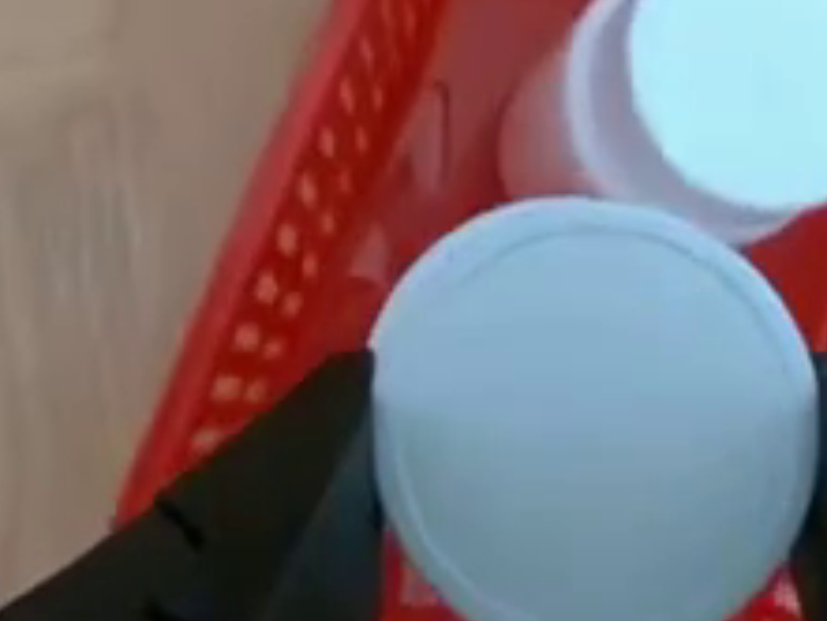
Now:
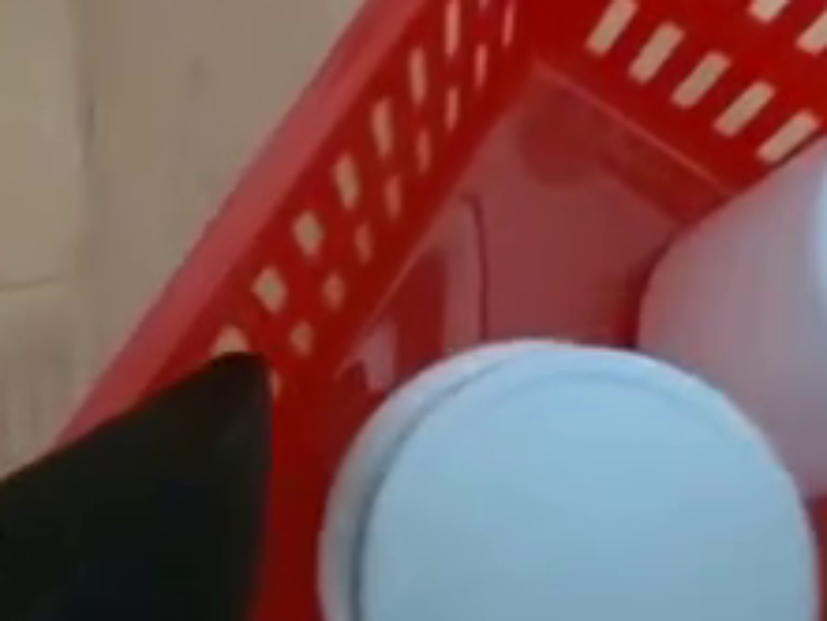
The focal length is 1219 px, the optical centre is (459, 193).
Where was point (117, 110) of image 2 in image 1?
out of view
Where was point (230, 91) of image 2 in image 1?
out of view
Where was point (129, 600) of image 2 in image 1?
on the gripper
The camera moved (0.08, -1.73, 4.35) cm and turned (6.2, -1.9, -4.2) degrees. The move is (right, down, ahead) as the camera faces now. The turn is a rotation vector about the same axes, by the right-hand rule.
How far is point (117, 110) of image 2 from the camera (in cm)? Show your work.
Match in image 1: out of view, so can't triangulate
Depth by eye ≈ 16.5 cm
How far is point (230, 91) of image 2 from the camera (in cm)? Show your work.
Match in image 1: out of view, so can't triangulate
Depth by eye ≈ 16.8 cm
